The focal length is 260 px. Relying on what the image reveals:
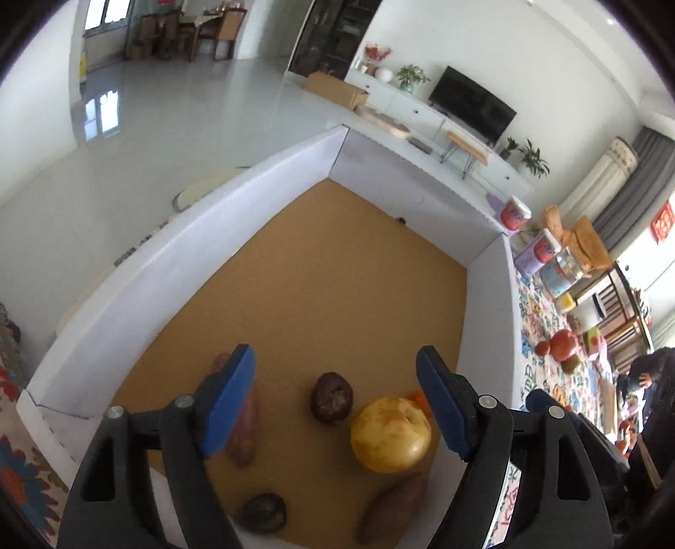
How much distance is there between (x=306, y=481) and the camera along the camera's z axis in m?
0.16

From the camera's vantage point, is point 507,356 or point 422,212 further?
point 422,212

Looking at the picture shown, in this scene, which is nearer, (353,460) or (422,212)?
(353,460)

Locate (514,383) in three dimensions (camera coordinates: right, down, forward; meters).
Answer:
(0.157, 0.090, 0.174)

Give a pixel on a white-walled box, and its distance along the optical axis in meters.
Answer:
(177,254), 0.156 meters

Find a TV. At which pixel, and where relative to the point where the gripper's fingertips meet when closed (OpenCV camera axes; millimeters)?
(472,102), offset (1439, -1864, 1824)

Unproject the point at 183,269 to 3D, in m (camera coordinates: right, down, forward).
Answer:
(-0.115, -0.008, 0.176)

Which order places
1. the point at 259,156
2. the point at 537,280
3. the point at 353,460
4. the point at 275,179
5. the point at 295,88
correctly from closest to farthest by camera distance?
the point at 353,460 → the point at 275,179 → the point at 537,280 → the point at 259,156 → the point at 295,88

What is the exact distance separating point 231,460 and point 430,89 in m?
3.08

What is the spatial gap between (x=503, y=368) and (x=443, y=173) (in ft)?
7.48

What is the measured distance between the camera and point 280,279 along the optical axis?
262 mm

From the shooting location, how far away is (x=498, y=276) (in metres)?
0.29

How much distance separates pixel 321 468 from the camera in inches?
6.78

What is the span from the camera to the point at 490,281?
306 millimetres

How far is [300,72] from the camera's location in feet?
7.85

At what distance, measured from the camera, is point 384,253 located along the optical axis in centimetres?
34.4

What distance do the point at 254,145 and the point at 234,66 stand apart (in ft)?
7.63

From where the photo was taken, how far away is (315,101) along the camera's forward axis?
2.13 m

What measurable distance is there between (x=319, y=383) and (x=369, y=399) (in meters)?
0.06
